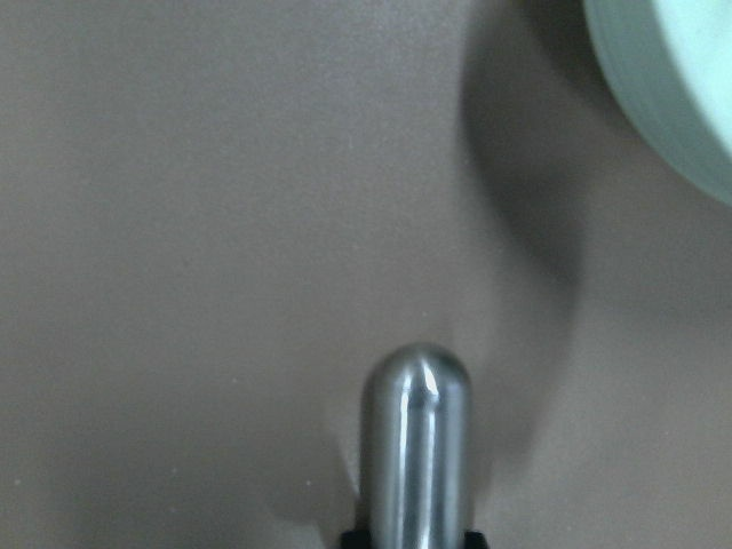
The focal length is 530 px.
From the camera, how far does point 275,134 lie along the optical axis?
0.133 meters

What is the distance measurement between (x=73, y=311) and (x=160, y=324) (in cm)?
2.1

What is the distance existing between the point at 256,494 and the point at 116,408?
0.044 meters

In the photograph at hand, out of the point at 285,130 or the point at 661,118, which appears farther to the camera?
the point at 285,130

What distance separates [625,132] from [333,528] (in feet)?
0.447

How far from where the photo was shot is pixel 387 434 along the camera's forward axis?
14.0cm

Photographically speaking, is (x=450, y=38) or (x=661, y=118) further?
(x=450, y=38)

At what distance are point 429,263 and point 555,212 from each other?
3.7cm

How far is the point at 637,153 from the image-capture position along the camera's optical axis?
14.5cm

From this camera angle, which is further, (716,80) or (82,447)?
(82,447)

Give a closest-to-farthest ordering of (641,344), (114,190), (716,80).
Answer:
(716,80), (114,190), (641,344)

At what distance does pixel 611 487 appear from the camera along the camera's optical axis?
0.158 m

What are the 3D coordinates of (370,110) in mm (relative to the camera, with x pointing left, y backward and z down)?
(-1, -135, -42)

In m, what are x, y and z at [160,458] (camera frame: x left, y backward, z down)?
(0.055, -0.141, 0.049)

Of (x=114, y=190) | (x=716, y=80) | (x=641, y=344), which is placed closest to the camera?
(x=716, y=80)

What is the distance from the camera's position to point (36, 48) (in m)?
0.125

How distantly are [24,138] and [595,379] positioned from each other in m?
0.163

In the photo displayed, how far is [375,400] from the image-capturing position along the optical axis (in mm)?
144

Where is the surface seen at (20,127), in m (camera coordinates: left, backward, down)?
(0.083, -0.126, -0.035)

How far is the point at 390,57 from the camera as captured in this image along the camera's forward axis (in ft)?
0.440

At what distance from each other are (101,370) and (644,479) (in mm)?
158

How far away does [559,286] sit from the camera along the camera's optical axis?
0.148m

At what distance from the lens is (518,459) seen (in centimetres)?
15.3
